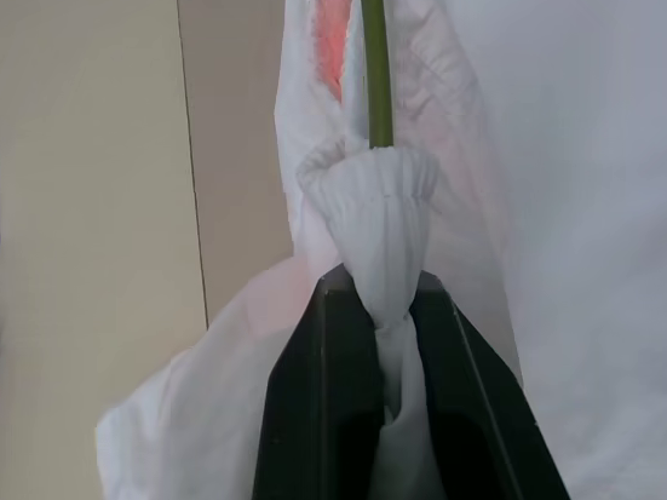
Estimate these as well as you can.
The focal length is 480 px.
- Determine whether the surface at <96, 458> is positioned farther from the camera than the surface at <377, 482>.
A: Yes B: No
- A
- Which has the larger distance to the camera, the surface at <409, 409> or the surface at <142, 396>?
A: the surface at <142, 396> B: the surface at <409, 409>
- A
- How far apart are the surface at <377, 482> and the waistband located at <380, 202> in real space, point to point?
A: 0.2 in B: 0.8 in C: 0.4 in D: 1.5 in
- D
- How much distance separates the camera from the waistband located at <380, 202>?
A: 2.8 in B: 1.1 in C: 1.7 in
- A
